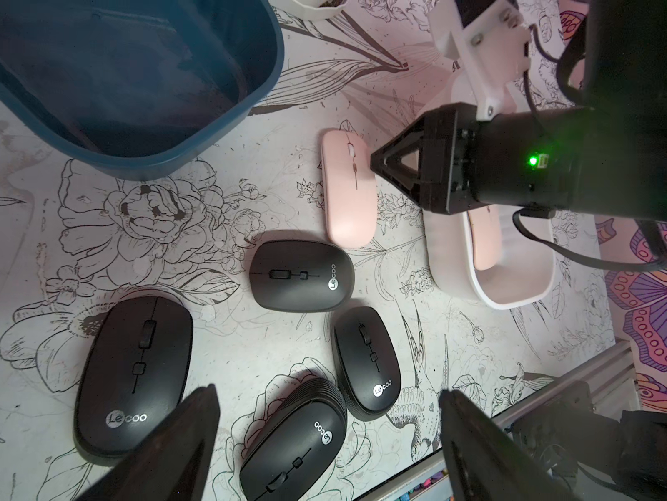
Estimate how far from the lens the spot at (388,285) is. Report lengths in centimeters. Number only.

30.7

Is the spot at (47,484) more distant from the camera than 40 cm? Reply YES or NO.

NO

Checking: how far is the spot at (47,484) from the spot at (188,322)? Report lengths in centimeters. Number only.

11.6

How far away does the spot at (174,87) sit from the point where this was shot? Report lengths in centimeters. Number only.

22.4

